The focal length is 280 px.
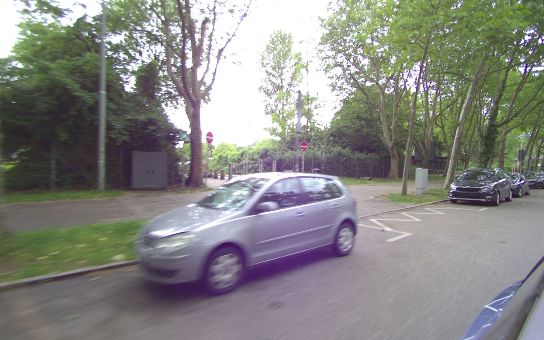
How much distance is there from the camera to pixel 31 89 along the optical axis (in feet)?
36.0

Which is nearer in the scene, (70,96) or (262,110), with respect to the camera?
(70,96)

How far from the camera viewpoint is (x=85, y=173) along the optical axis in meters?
12.5

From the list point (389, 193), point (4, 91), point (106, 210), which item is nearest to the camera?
point (106, 210)

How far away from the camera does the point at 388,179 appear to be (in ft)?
84.2

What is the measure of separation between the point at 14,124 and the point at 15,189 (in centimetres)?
246

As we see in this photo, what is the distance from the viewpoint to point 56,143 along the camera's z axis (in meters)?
11.6

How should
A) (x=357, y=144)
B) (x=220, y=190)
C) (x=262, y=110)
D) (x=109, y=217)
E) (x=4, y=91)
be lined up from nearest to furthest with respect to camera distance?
(x=220, y=190) → (x=109, y=217) → (x=4, y=91) → (x=357, y=144) → (x=262, y=110)

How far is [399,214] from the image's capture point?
30.0 feet

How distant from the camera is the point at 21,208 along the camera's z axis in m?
7.90

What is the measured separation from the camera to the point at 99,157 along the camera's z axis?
11504mm

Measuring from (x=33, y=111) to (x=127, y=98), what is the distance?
5605 mm

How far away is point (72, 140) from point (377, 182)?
67.1ft

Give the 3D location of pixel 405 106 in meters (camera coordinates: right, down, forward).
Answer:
(18.78, -7.89, 38.63)

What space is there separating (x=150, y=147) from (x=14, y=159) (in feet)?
19.3

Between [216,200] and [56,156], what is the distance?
1073 centimetres

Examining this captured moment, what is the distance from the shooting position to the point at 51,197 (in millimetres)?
9690

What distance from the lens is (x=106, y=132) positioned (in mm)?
12454

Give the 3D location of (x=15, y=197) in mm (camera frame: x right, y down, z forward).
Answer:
(-8315, 990, 9257)

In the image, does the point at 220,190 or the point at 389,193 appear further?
the point at 389,193

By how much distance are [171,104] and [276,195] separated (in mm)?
24642

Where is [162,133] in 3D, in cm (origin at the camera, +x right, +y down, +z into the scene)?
(-470, -141, 1249)

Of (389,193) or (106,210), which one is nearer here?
(106,210)
